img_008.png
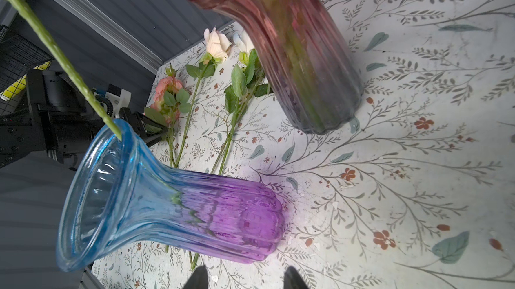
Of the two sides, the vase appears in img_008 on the left.
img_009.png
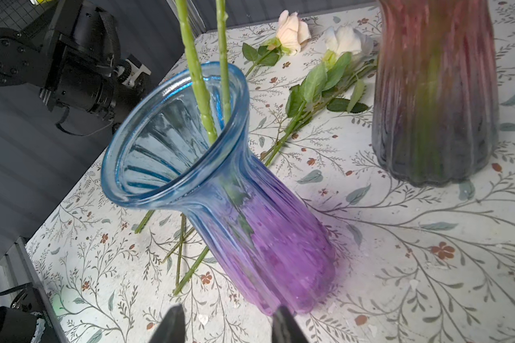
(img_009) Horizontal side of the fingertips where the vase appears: right
